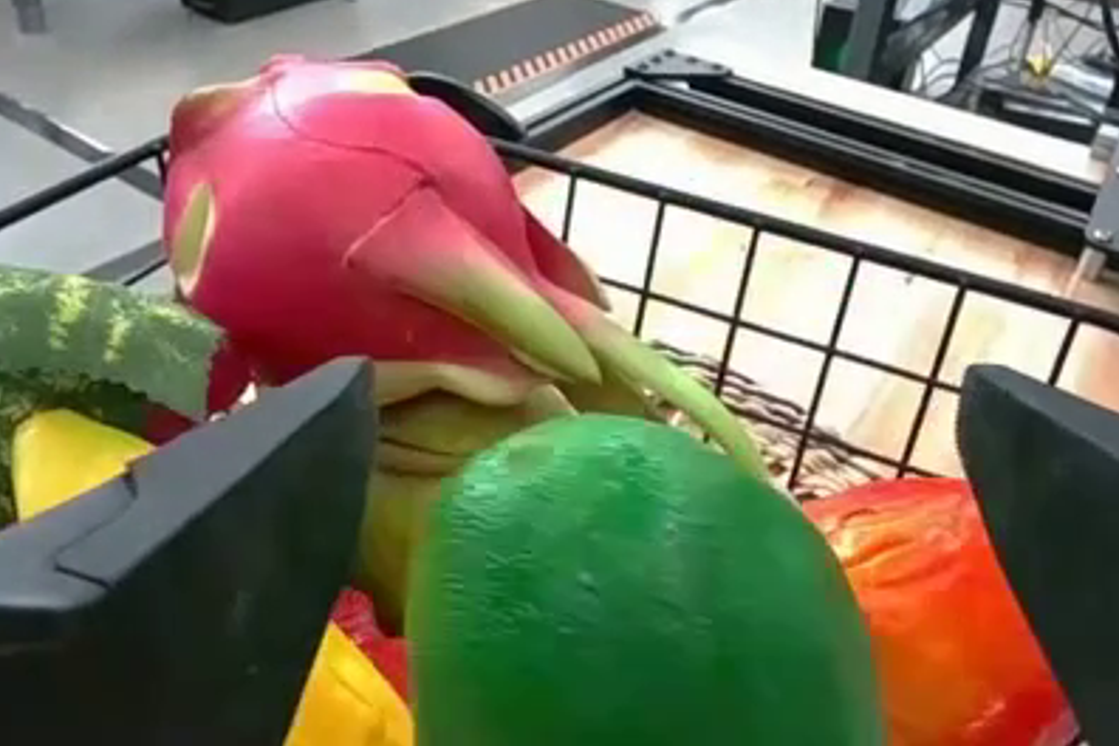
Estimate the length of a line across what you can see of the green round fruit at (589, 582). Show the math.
Real size ≈ 4.6 cm
Edge pixels: (413, 582), (846, 582)
Apparent size = 846 − 413 = 433 px
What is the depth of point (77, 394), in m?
0.170
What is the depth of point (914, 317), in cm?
45.2
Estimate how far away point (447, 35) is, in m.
3.148
